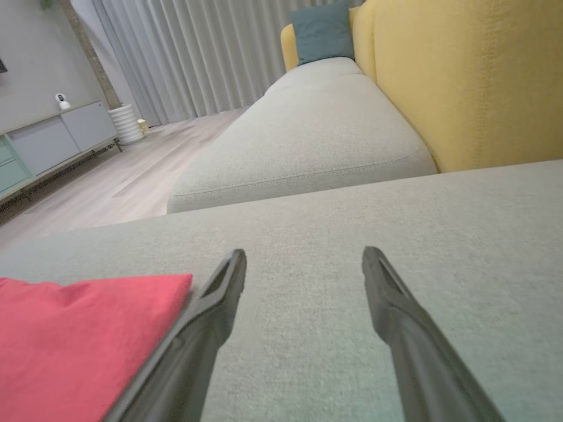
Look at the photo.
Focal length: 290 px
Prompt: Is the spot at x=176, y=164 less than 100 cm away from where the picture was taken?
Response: No.

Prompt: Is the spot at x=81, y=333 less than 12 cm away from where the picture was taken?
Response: No.

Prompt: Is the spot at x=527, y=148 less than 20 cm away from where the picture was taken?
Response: No.

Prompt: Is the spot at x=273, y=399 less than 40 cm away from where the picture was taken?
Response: Yes.

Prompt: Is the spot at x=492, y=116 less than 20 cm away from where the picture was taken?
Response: No.

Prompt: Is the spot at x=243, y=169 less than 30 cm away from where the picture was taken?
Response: No.

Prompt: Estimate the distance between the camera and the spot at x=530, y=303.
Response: Estimated at 15.4 cm.

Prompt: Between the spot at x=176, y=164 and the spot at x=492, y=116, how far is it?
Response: That's roughly 202.5 cm.

